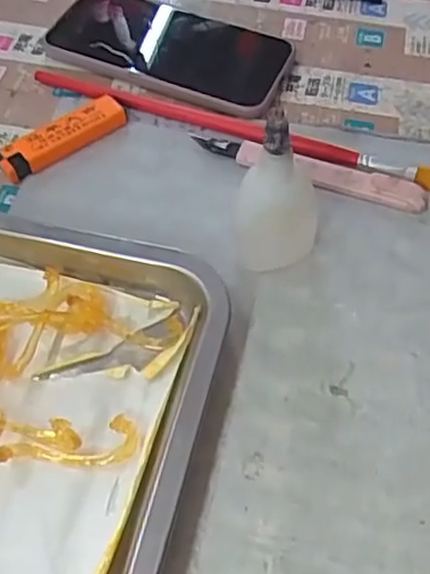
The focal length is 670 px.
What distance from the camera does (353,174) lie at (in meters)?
0.384

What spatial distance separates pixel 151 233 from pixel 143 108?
102 mm

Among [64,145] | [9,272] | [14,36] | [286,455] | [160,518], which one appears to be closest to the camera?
[160,518]

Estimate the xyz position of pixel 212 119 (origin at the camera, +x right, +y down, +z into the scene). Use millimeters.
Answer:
(-2, -105, 415)

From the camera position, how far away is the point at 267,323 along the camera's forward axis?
0.342 meters

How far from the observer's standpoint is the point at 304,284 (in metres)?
0.353

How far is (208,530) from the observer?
29.1 cm

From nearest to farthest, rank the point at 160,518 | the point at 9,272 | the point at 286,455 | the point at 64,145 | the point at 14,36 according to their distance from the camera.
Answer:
the point at 160,518, the point at 286,455, the point at 9,272, the point at 64,145, the point at 14,36

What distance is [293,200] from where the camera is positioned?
1.042 ft

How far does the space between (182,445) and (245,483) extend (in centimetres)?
3.3

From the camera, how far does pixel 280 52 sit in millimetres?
445

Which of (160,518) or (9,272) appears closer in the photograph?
(160,518)

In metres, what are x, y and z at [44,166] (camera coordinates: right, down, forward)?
(-0.099, -0.071, 0.394)

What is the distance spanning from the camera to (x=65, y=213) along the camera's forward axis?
37.7cm

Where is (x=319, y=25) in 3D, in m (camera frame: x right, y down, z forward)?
(0.075, -0.189, 0.466)

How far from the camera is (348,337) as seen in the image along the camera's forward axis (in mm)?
336

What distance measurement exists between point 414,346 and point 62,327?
0.173m

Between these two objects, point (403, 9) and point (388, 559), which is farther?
point (403, 9)

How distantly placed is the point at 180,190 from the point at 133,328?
92 mm

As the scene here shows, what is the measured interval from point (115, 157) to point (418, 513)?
10.10 inches

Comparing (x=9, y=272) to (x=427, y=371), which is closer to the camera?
(x=427, y=371)

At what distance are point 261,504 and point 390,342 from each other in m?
0.101

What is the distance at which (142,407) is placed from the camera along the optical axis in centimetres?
32.0
